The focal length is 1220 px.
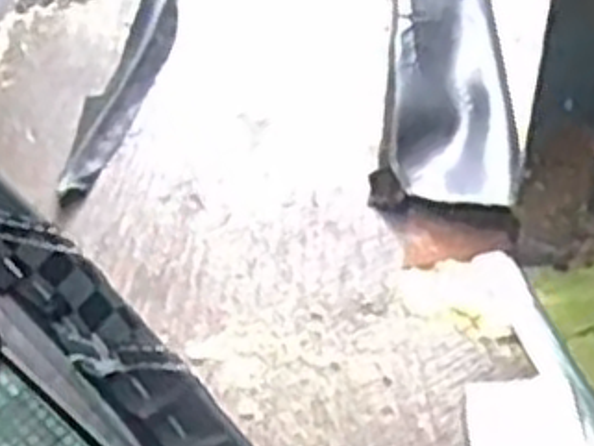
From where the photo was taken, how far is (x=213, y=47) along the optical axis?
110.6 cm

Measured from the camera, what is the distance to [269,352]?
2.965 feet

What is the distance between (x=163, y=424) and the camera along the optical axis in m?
0.44

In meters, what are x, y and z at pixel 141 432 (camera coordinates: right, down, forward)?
(-0.055, 0.075, 0.436)

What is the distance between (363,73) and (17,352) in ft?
2.27

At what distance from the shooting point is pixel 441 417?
870mm

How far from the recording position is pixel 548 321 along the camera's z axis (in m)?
0.92

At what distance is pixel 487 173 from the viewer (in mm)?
982

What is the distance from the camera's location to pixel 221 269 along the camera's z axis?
0.95 metres

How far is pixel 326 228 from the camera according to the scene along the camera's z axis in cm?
98.0

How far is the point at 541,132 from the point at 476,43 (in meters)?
0.25

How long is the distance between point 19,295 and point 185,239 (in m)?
0.51

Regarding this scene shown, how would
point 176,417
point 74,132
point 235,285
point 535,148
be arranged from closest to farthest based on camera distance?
1. point 176,417
2. point 535,148
3. point 235,285
4. point 74,132

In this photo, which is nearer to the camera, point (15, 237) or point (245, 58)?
point (15, 237)

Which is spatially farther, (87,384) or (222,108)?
(222,108)

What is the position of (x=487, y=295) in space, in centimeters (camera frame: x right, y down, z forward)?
(14.1, 5.3, 93.4)

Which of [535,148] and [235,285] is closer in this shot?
[535,148]

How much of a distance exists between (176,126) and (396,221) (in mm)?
210

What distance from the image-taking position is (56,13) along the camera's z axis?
113.6 centimetres

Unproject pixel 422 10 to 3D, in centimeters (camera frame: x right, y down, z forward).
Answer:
(10.8, -18.4, 106.8)

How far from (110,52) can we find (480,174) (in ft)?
1.17

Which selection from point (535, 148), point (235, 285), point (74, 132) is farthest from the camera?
point (74, 132)

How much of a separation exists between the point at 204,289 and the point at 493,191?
0.24 m
